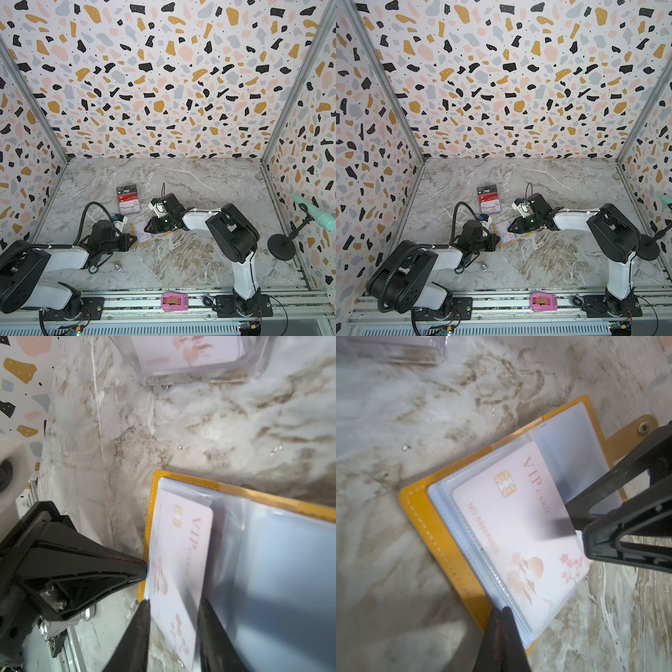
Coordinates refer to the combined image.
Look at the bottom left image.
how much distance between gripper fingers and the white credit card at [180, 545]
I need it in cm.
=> 3.1 centimetres
